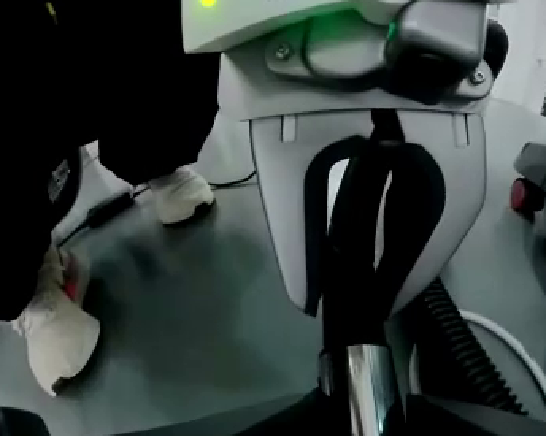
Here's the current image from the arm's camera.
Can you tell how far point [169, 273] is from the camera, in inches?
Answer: 12.2 inches
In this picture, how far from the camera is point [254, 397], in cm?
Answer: 14.9 centimeters
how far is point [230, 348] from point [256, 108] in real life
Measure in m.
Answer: 0.178 meters
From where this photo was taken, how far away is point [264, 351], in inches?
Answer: 7.0 inches
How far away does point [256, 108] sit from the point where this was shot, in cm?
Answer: 9.4 centimeters
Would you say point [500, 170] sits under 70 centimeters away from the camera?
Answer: Yes
